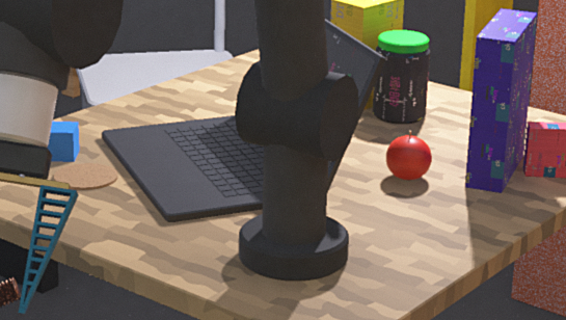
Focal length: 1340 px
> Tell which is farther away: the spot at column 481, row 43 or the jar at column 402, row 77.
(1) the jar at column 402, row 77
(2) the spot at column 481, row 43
1
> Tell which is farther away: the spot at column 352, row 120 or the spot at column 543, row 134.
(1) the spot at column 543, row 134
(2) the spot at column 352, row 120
1
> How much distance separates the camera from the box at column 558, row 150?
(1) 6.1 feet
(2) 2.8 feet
1
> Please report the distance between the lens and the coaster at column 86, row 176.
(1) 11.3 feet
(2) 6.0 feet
2
